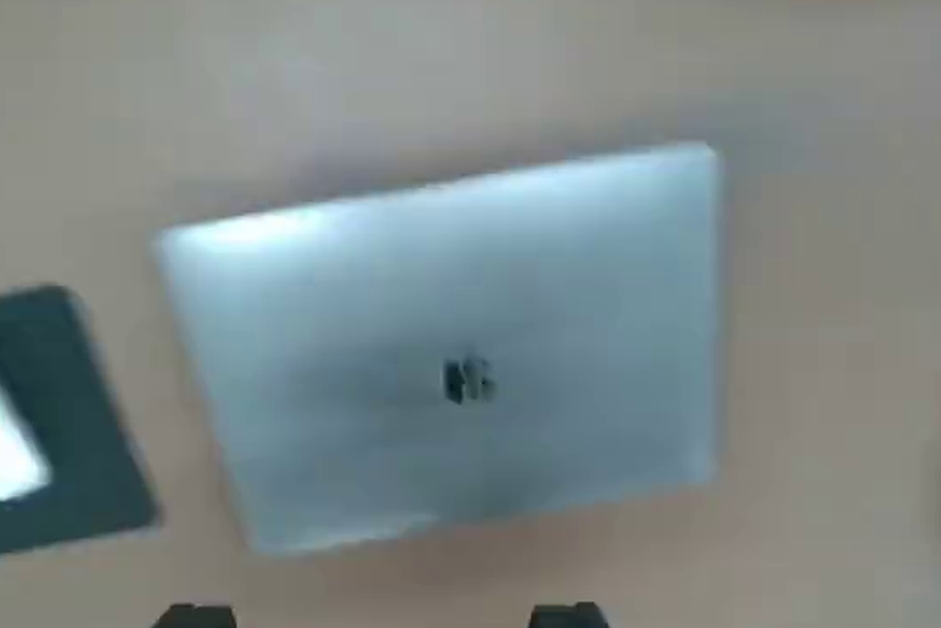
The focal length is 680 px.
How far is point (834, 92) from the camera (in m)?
0.369
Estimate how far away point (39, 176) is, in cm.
35.9
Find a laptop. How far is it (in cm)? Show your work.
Position in the image: (482, 346)
Edges: (203, 395), (718, 309)
Apparent size = √((718 - 203)² + (395 - 309)²) = 522 px
Physical size ≈ 31.0 cm
Distance from the camera = focal length × physical size / apparent size = 680 × 31.0 / 522 = 40.4 cm
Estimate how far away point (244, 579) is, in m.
0.465
